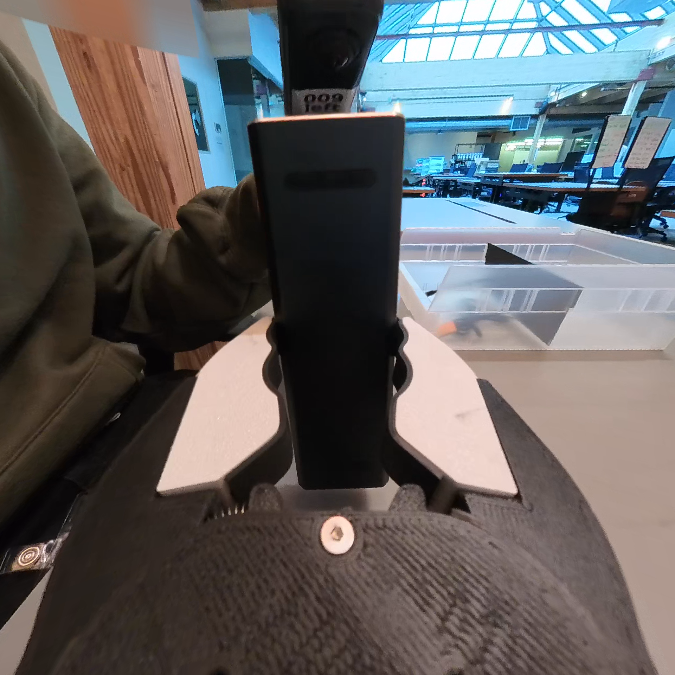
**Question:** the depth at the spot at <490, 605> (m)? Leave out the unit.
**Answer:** 0.04

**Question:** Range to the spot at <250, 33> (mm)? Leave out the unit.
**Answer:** 4007

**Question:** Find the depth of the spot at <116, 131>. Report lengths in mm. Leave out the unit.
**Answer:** 642

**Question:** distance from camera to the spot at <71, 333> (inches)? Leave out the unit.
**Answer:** 10

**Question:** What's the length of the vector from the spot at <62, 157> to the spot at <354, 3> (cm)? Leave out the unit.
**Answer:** 31

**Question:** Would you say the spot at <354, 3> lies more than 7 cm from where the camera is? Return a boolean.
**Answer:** True

